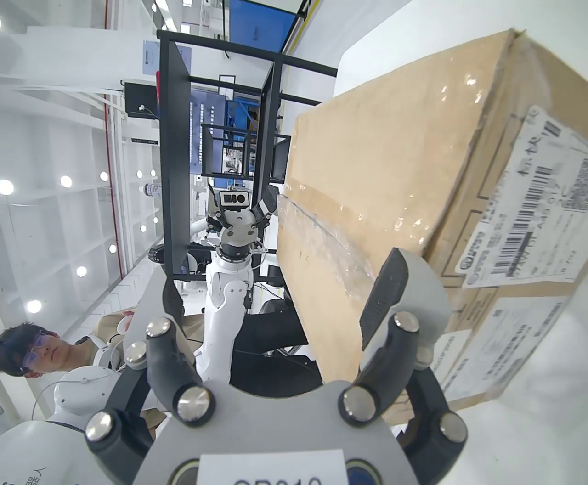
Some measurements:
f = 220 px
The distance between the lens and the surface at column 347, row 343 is 16 cm.
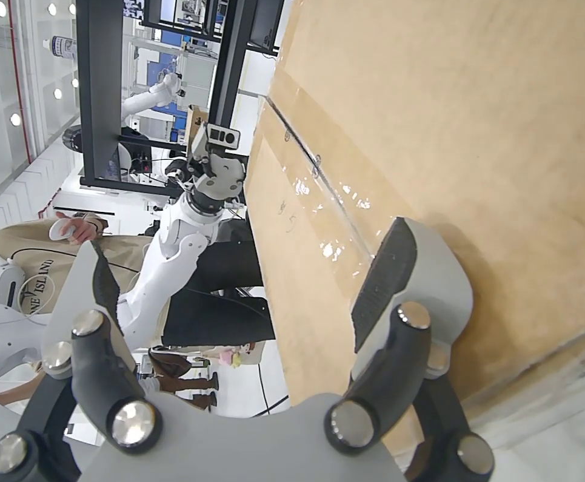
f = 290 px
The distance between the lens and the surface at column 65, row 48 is 52 cm.
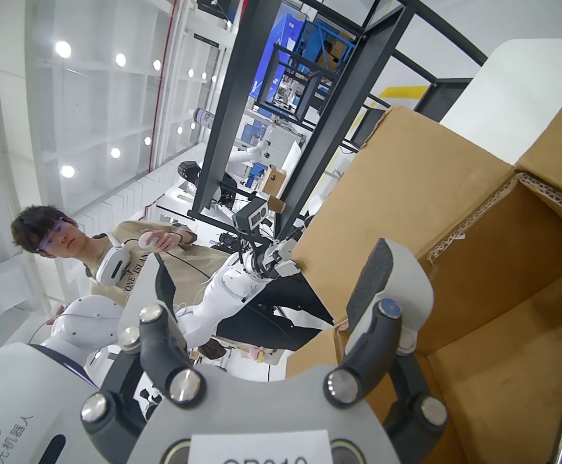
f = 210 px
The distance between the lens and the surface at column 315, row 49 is 225 cm.
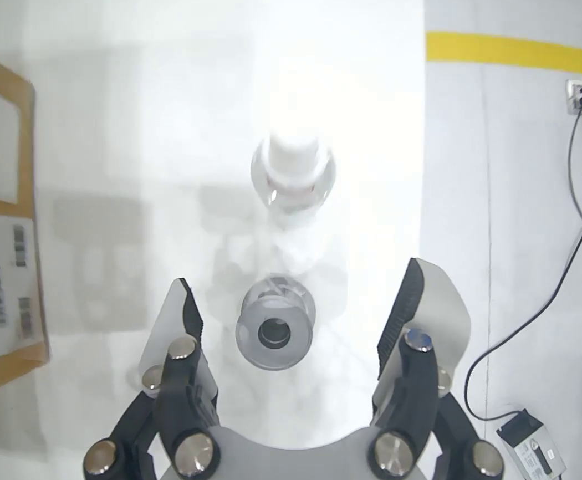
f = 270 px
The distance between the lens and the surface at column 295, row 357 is 16 cm.
